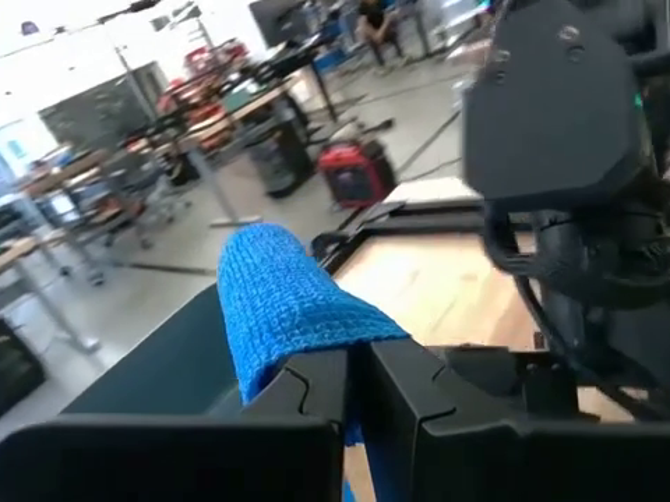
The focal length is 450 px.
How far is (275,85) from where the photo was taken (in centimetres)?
398.8

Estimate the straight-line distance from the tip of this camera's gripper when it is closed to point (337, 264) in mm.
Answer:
589

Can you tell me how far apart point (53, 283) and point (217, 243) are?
219.5cm

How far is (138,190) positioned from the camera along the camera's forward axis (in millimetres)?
4698

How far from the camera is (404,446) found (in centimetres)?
6.9

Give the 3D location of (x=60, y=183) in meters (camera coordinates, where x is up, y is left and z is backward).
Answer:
(0.648, 2.625, -4.158)

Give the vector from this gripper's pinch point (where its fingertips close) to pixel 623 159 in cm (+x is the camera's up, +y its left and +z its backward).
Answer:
(5.0, -9.1, -4.3)

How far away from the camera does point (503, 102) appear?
0.174 m

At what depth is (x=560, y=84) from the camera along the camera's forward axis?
16.5 cm

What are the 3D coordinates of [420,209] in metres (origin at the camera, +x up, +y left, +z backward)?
(0.064, -0.132, -0.716)

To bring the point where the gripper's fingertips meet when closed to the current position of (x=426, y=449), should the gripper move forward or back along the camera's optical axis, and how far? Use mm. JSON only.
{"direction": "back", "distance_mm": 50}

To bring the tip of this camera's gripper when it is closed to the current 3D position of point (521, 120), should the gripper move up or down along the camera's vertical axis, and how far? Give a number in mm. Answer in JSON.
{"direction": "up", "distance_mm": 68}

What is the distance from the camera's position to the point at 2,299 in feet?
9.147

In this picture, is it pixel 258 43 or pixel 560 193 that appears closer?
pixel 560 193

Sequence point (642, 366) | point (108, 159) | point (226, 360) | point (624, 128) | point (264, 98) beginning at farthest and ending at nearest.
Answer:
point (108, 159) > point (264, 98) > point (226, 360) > point (642, 366) > point (624, 128)

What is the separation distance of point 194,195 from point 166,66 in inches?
57.90

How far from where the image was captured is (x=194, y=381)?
502 mm

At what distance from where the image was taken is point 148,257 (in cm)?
418.5

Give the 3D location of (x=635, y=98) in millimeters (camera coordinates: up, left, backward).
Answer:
(51, -100, -156)

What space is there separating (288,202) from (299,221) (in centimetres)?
51.7

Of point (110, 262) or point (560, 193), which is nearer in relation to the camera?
point (560, 193)

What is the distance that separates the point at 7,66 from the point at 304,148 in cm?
278.6

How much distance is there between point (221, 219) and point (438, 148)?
6.862ft

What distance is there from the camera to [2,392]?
8.640 feet

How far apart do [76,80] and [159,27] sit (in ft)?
3.210

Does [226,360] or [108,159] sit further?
[108,159]

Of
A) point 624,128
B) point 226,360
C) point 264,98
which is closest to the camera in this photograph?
point 624,128
